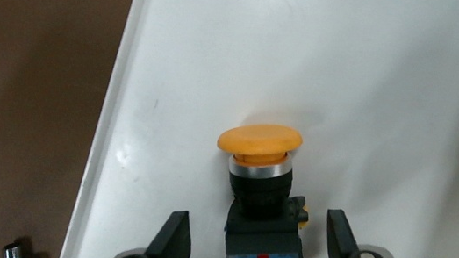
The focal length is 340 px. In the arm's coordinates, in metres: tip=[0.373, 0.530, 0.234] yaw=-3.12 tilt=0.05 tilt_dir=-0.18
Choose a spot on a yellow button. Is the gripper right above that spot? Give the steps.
Yellow button: pixel (259, 145)
Where the gripper would land: (257, 224)
Error right in the image: about 0.002 m
Error up in the image: about 0.042 m
Image right, in the arm's axes = (cos(yaw), sin(yaw)) = (cos(-3.12), sin(-3.12)) = (-1.000, -0.022)
Image up, in the arm's axes = (-sin(yaw), cos(yaw)) = (0.022, -1.000)
Move = error right * image right + error up * image up = 0.002 * (-1.000, -0.022) + 0.042 * (0.022, -1.000) = (-0.001, -0.042) m
Target = tip + move = (0.373, 0.530) + (-0.001, -0.042) = (0.372, 0.488) m
Distance to move = sqrt((-0.001)^2 + (-0.042)^2) = 0.042 m
Lined up (within 0.02 m)? 0.042 >= 0.02, so no
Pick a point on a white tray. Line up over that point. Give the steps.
White tray: pixel (372, 20)
Where the gripper would land: (257, 224)
Error right in the image: about 0.059 m
Error up in the image: about 0.099 m
Image right, in the arm's axes = (cos(yaw), sin(yaw)) = (cos(-3.12), sin(-3.12)) = (-1.000, -0.022)
Image up, in the arm's axes = (-sin(yaw), cos(yaw)) = (0.022, -1.000)
Move = error right * image right + error up * image up = 0.059 * (-1.000, -0.022) + 0.099 * (0.022, -1.000) = (-0.057, -0.100) m
Target = tip + move = (0.373, 0.530) + (-0.057, -0.100) = (0.316, 0.430) m
Distance to move = sqrt((-0.057)^2 + (-0.100)^2) = 0.115 m
Lined up to begin with (within 0.02 m)? 0.115 >= 0.02, so no
